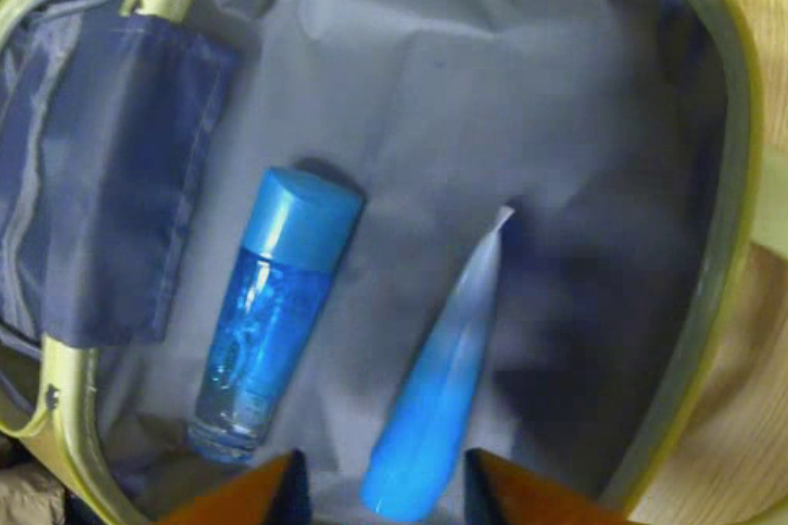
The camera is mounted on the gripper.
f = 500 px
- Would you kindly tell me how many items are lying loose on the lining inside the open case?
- There are two items lying on the lining.
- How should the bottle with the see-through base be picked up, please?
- Gently, gripping across its narrow sides
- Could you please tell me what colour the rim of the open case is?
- Pale yellow-green
- which is nearer, the blue bottle near [272, 312] or the pale yellow suitcase near [733, 139]
- the pale yellow suitcase
- Distance of the white-to-blue tube near [442, 374] relative to the pale yellow suitcase near [733, 139]?
- 11.5 centimetres
- Determine the physical width of the blue bottle near [272, 312].
- 3.5 centimetres
